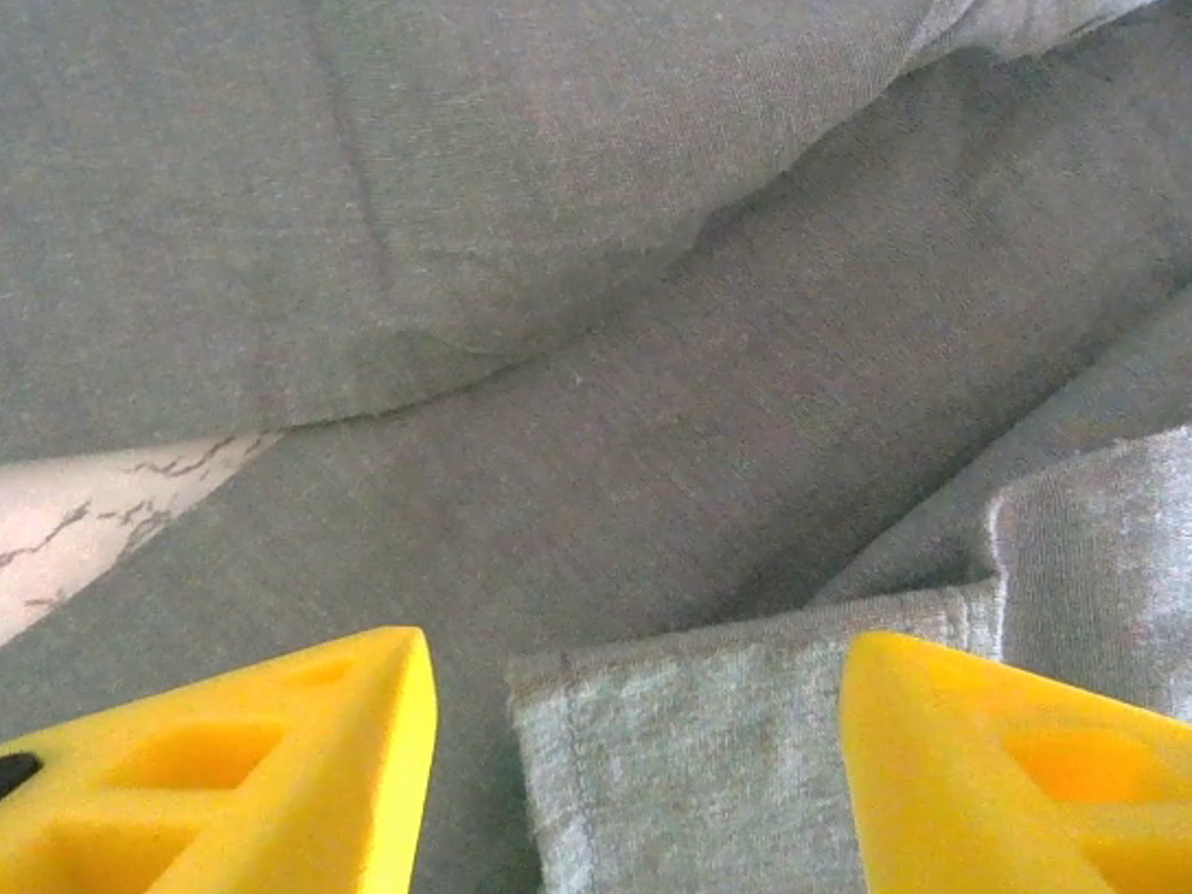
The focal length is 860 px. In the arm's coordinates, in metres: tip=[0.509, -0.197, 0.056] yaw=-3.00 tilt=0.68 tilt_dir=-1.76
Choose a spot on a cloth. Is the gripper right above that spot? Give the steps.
Cloth: at (310, 156)
Where the gripper would land: (605, 652)
Gap right in the picture ~ -0.042 m
Gap up in the picture ~ 0.072 m
Picture right, in the arm's axes = (cos(yaw), sin(yaw)) = (cos(-3.00), sin(-3.00)) = (-0.990, -0.141)
Picture up, in the arm's axes = (-sin(yaw), cos(yaw)) = (0.141, -0.990)
Move = gap right * picture right + gap up * picture up = -0.042 * (-0.990, -0.141) + 0.072 * (0.141, -0.990) = (0.052, -0.065) m
New position = tip + move = (0.509, -0.197) + (0.052, -0.065) = (0.561, -0.262) m
Length of the move = sqrt(0.052**2 + (-0.065)**2) = 0.083 m
Lined up (within 0.02 m)? 0.083 >= 0.02, so no
